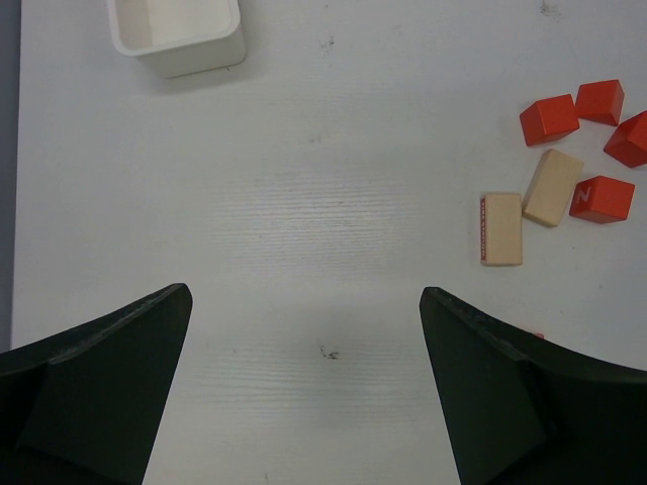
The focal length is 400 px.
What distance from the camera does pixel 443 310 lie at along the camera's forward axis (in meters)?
0.126

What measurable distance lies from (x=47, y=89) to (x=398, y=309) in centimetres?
38.0

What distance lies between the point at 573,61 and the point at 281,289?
325 mm

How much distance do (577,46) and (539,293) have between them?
8.65 inches

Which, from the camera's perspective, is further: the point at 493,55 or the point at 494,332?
the point at 493,55

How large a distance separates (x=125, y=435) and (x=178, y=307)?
4.6cm

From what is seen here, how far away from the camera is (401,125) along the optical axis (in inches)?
13.63

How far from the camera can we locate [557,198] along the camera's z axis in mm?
323

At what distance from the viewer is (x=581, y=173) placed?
1.104ft

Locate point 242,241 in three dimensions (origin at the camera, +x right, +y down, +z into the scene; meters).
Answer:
(-0.068, -0.006, 0.346)

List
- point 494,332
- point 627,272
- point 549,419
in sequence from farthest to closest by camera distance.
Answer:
1. point 627,272
2. point 494,332
3. point 549,419

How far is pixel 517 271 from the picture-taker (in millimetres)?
334

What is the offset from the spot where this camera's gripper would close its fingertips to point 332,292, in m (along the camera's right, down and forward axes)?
(0.016, 0.020, 0.191)

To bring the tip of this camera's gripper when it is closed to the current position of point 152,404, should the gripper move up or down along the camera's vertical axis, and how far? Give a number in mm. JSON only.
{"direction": "down", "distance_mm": 29}

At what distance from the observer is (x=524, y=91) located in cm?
34.3

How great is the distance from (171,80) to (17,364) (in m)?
0.345

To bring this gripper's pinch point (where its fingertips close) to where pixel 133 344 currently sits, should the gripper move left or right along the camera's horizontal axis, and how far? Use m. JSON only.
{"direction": "left", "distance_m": 0.044}

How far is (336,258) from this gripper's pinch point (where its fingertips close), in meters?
0.193

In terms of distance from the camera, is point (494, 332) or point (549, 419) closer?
point (549, 419)

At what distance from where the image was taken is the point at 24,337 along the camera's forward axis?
350 millimetres

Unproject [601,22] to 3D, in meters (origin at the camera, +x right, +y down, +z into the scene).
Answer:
(0.248, -0.199, 0.344)

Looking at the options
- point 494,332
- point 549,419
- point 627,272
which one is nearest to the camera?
point 549,419

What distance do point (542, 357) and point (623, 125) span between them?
1.142 ft

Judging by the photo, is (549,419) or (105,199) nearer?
(549,419)

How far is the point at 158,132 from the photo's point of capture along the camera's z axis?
14.00 inches

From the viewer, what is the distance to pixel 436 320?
5.25 inches

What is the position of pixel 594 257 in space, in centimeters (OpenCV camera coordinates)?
(23.4, 0.7, 33.2)
